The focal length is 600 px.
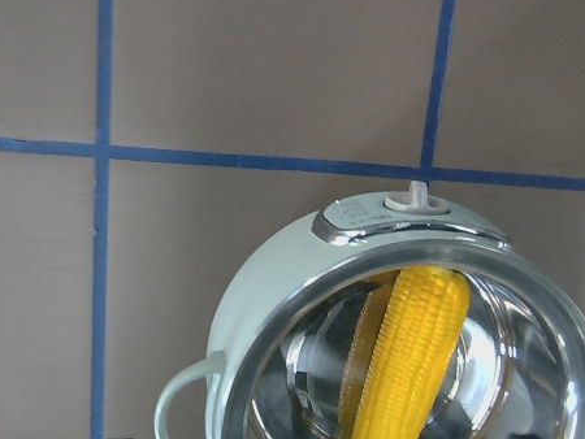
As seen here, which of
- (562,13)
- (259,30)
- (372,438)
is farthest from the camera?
(562,13)

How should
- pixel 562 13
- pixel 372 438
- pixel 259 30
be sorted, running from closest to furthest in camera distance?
pixel 372 438 → pixel 259 30 → pixel 562 13

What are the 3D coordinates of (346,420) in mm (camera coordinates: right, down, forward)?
(39, 145, 433)

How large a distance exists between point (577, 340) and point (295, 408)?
192 mm

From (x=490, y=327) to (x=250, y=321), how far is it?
19.9 cm

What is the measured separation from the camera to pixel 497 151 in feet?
1.511

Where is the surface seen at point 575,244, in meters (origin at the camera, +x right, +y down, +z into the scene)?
(0.225, 0.020, 0.486)

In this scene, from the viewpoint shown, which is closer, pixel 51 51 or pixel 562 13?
pixel 51 51

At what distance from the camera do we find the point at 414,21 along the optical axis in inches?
16.95

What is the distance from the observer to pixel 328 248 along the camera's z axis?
327 millimetres

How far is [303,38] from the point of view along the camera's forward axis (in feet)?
1.386

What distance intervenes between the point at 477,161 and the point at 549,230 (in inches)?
3.30

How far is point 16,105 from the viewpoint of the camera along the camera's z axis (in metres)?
0.406

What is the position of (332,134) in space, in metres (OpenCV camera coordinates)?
(0.029, -0.062, 0.440)

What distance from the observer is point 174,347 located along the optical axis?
459 mm

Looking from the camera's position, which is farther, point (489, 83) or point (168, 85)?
point (489, 83)

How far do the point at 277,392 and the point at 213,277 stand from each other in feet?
0.319

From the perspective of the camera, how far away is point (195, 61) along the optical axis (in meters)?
0.416

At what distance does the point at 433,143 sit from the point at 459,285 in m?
0.125

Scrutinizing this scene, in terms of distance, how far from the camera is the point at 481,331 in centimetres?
43.3

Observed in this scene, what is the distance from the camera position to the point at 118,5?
0.401 meters

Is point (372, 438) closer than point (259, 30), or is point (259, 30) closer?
point (372, 438)

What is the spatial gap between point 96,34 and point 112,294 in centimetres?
18.5
